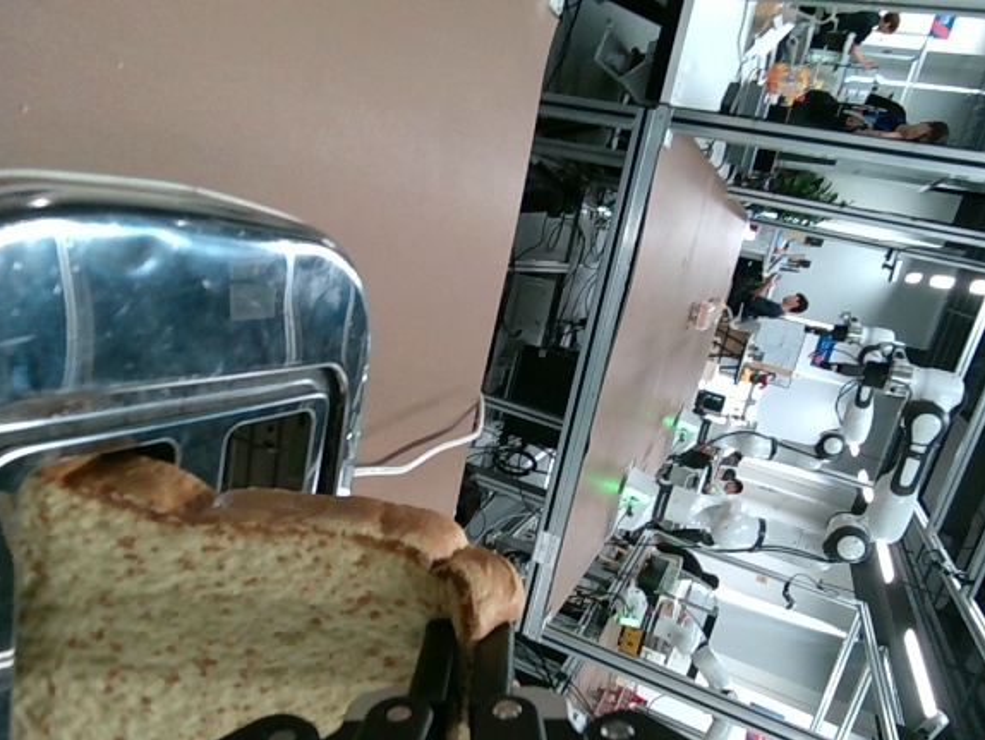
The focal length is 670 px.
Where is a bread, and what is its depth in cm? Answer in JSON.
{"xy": [189, 613], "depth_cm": 14.6}
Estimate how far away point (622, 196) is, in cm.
134.9
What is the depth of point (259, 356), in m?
0.175
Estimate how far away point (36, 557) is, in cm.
13.7
